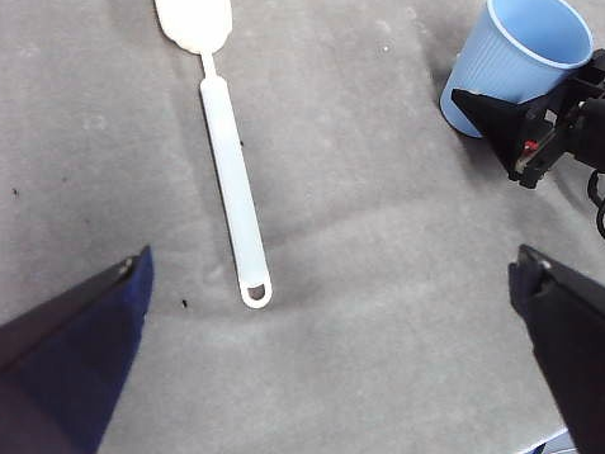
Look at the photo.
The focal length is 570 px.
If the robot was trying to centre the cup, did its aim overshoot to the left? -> yes
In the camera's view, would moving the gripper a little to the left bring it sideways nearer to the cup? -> no
